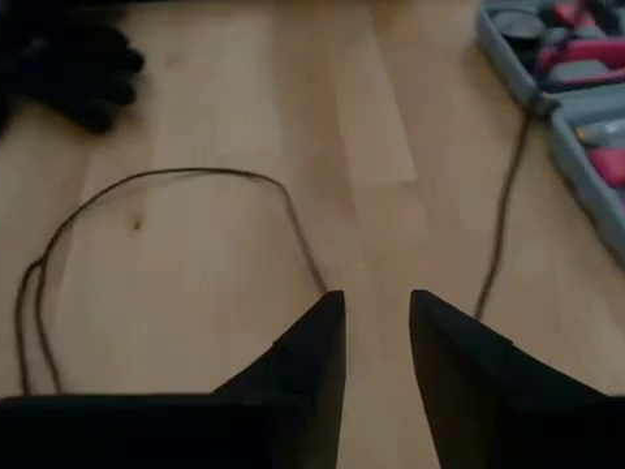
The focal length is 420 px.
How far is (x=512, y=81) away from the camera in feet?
0.99

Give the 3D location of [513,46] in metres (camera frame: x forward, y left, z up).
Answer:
(0.310, -0.152, 0.142)

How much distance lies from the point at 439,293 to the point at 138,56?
0.28 metres

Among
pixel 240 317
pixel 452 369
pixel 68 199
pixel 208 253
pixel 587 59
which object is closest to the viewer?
pixel 452 369

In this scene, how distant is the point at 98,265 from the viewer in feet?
0.82

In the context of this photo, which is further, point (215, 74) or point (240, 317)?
point (215, 74)

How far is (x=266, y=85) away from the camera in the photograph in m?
0.33

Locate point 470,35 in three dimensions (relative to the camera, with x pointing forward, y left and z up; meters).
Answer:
(0.350, -0.134, 0.168)

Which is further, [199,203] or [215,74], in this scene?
[215,74]

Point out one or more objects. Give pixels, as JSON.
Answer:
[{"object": "thin wire", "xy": [182, 171]}]

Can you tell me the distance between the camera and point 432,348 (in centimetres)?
8.4

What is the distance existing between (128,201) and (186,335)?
101mm

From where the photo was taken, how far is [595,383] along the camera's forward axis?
0.665ft

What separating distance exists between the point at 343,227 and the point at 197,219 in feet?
0.29

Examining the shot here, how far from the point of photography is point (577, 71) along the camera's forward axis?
0.29 metres

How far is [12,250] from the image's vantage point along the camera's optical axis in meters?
0.26

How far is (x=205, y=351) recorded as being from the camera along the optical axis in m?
0.22

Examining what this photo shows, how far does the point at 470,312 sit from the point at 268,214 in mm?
131
